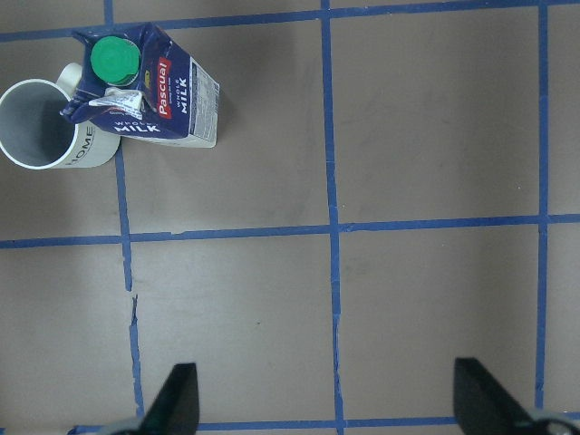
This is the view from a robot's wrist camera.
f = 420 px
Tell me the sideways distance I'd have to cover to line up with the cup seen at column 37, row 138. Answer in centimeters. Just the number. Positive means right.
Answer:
-28.5
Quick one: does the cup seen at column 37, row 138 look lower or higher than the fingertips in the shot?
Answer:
higher
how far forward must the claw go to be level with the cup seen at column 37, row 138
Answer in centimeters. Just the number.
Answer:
30.2
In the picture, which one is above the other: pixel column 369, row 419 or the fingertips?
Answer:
the fingertips
